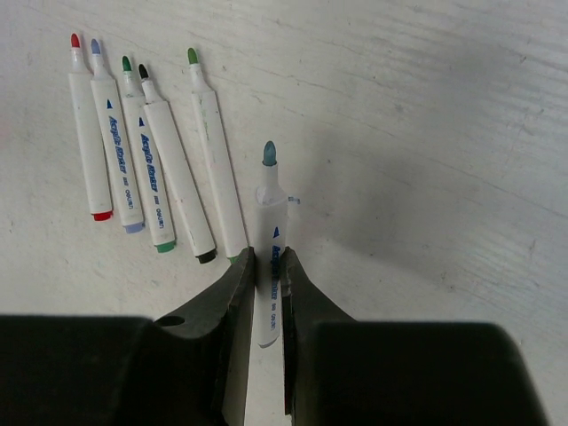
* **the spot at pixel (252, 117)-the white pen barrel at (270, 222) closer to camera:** The white pen barrel at (270, 222).
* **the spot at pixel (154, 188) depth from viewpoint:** 20.2 cm.
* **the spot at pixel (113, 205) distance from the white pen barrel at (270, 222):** 14.8 cm.
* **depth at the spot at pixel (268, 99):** 16.2 cm.
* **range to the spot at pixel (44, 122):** 23.5 cm.
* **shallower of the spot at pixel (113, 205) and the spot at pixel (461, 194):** The spot at pixel (461, 194).
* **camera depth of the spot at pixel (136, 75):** 18.6 cm.
